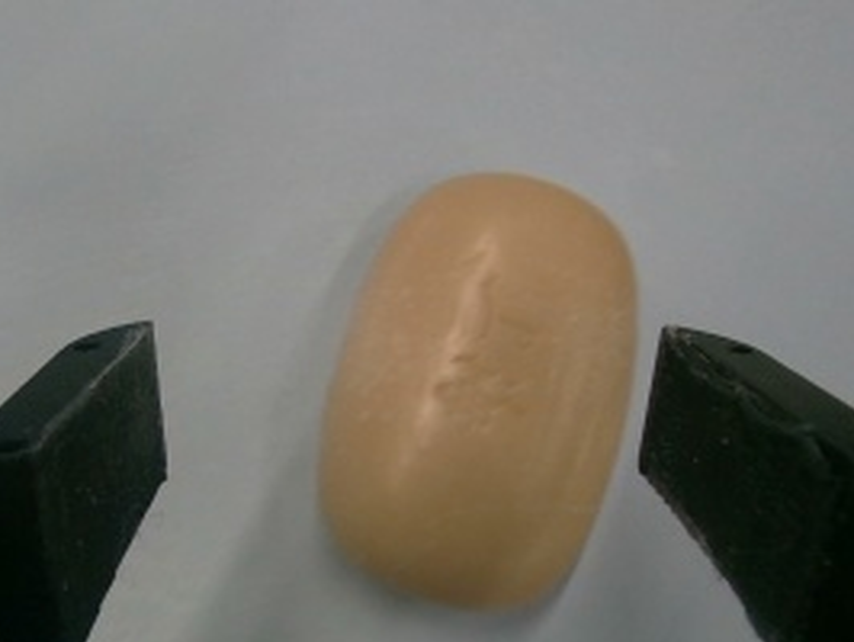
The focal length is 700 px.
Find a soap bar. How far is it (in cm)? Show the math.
Location: (479, 380)
Opposite edges: (418, 595), (547, 185)
Size in pixels = sqrt((547 - 418)^2 + (595 - 185)^2) = 430 px
Actual size ≈ 9.1 cm
Distance = focal length * actual size / size in pixels = 700 * 9.1 / 430 = 14.8 cm
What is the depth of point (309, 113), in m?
0.178
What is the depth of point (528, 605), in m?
0.146
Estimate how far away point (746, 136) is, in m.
0.178
